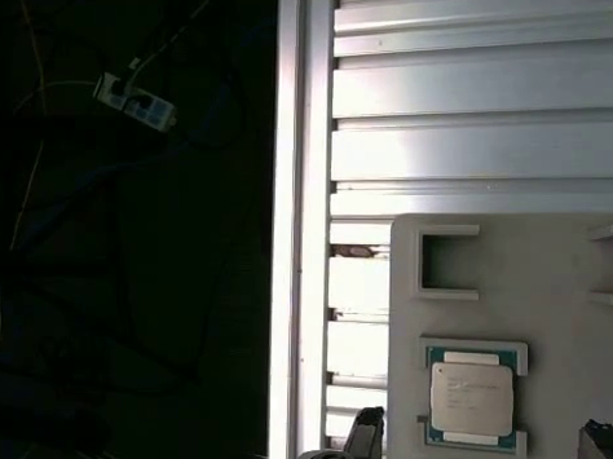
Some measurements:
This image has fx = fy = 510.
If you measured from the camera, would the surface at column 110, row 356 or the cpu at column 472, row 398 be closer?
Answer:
cpu at column 472, row 398
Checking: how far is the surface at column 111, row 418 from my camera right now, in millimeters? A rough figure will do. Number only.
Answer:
1161
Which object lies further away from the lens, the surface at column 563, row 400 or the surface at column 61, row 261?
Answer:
surface at column 61, row 261
